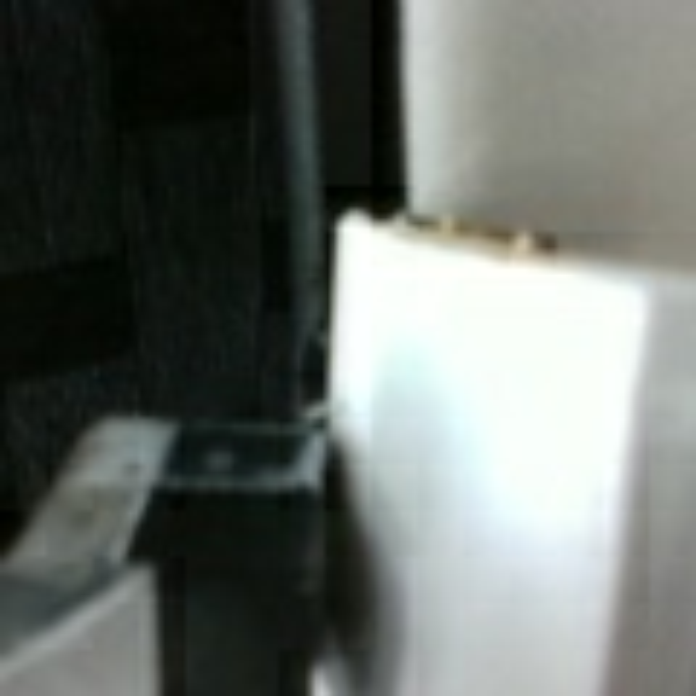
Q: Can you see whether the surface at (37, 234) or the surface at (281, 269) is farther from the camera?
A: the surface at (281, 269)
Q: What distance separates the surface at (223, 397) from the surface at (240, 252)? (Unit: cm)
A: roughly 4.6 cm
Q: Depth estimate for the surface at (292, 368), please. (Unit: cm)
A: roughly 27.3 cm
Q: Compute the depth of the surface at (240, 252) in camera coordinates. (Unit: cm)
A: roughly 24.3 cm
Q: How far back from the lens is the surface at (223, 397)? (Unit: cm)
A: roughly 26.3 cm
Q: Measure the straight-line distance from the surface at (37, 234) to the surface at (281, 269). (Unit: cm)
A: roughly 6.7 cm
